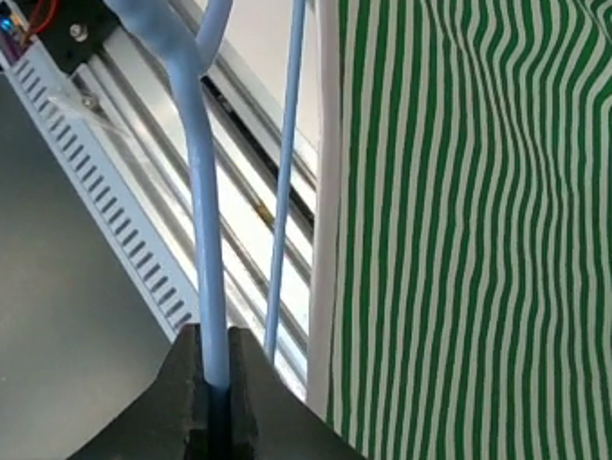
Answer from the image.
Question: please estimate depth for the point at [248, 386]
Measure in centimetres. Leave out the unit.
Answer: 10.2

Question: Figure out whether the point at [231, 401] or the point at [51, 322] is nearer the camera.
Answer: point at [231, 401]

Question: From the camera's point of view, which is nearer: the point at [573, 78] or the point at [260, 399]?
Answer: point at [260, 399]

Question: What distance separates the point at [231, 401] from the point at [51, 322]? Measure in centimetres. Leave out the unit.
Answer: 49.1

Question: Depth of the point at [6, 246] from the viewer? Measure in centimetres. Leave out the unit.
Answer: 57.2

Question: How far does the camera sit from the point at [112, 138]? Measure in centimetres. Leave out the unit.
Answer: 53.2

